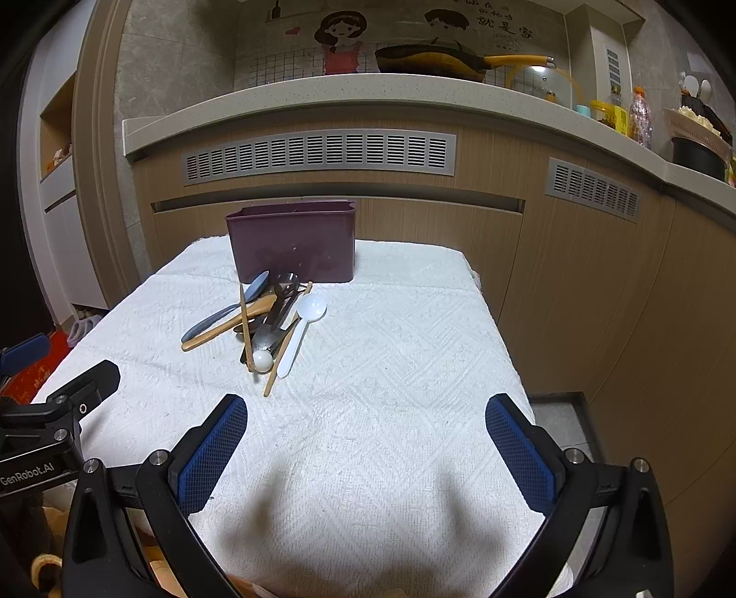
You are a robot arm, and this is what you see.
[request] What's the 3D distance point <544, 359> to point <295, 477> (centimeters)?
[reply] I'd say 71.2 cm.
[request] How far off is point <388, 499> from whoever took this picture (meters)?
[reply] Its depth is about 0.157 m.
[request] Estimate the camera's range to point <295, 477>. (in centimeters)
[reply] Maybe 16.8 cm.
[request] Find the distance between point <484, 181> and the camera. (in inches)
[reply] I'd estimate 17.8 in.
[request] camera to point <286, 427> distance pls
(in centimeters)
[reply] 20.4 cm.
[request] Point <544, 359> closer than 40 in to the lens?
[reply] yes
